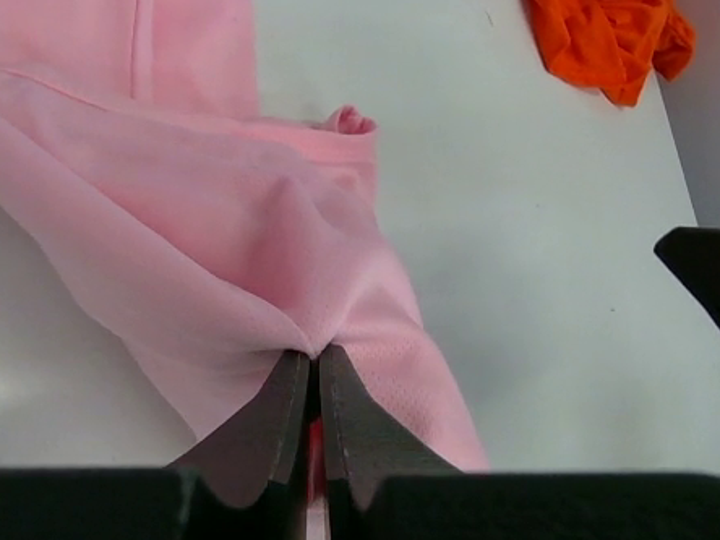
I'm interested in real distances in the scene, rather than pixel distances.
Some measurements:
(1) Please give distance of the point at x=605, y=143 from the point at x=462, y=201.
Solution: 22.6 cm
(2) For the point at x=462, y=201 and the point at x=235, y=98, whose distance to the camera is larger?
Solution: The point at x=462, y=201
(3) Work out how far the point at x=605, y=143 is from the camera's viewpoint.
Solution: 56.5 cm
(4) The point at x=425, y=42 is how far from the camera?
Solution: 41.8 cm
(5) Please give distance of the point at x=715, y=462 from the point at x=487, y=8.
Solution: 44.0 cm
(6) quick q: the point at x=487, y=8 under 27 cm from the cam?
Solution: No
